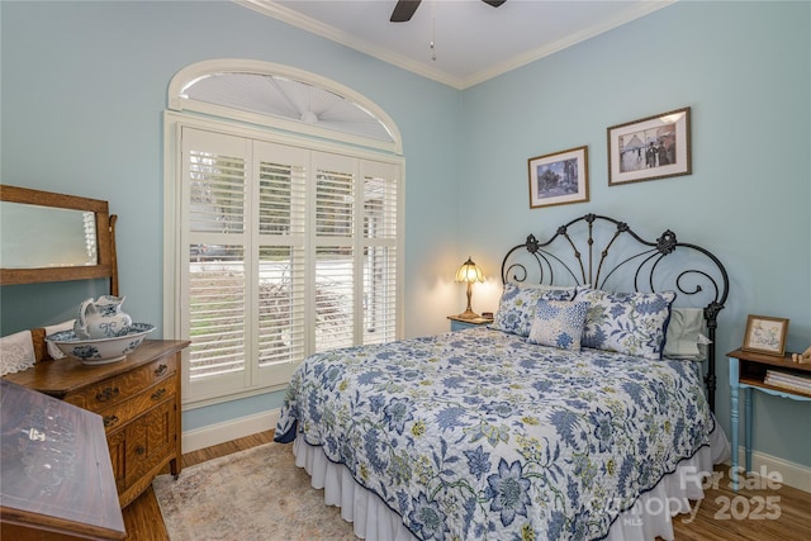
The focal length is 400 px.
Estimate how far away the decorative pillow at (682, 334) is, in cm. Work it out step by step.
Opposite edges: (684, 307), (684, 359)
Real size ≈ 31.7 cm
Size in pixels = 359 − 307 = 52 px
Depth = focal length × real size / size in pixels = 400 × 31.7 / 52 = 243.8 cm
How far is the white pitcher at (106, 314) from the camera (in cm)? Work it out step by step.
Opposite edges: (74, 322), (132, 322)
Real size ≈ 27.0 cm
Size in pixels = 132 − 74 = 58 px
Depth = focal length × real size / size in pixels = 400 × 27.0 / 58 = 186.2 cm
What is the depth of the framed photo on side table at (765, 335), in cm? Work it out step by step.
Opposite edges: (744, 332), (786, 337)
Real size ≈ 23.7 cm
Size in pixels = √((786 − 744)² + (337 − 332)²) = 42 px
Depth = focal length × real size / size in pixels = 400 × 23.7 / 42 = 225.7 cm
